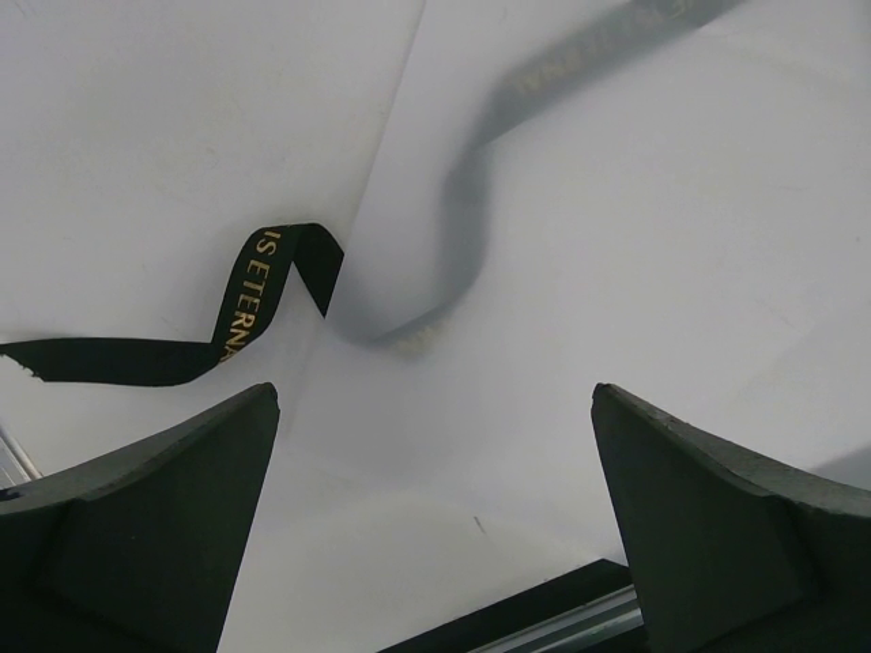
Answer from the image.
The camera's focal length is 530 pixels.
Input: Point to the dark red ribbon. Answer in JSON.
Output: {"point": null}
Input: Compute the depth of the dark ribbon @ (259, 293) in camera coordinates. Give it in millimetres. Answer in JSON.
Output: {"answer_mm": 257}
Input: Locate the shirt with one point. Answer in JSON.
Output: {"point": null}
